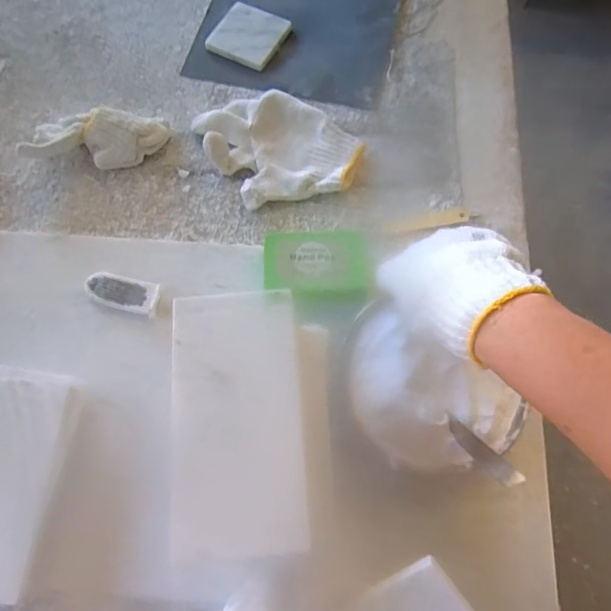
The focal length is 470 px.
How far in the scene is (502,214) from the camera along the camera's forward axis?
47.9cm

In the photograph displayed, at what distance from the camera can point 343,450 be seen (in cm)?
35.6

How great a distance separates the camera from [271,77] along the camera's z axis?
541 mm

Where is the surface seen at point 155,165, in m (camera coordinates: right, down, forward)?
(-0.162, -0.150, 0.504)

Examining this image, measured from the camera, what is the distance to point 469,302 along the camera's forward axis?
0.27 meters

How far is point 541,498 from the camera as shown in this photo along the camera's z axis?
0.36 meters

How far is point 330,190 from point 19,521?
38.8 centimetres

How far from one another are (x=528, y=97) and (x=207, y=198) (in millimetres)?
1456

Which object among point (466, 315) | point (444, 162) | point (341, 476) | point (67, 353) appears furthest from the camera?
point (444, 162)

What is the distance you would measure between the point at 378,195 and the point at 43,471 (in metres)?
0.39

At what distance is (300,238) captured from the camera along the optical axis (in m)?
0.43

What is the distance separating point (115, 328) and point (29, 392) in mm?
86

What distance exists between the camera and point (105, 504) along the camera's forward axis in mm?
386

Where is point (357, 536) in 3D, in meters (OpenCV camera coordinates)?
(0.037, 0.165, 0.335)

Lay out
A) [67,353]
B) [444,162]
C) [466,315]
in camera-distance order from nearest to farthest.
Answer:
[466,315] < [67,353] < [444,162]

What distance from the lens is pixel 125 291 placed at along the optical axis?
435 mm

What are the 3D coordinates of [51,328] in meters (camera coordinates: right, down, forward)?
(-0.233, 0.021, 0.431)

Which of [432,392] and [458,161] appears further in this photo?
[458,161]

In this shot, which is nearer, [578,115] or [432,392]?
[432,392]

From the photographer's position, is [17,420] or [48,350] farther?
[48,350]

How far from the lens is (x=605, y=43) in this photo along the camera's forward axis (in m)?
1.44

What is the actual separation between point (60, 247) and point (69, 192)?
0.07m

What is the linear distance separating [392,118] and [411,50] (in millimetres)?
102
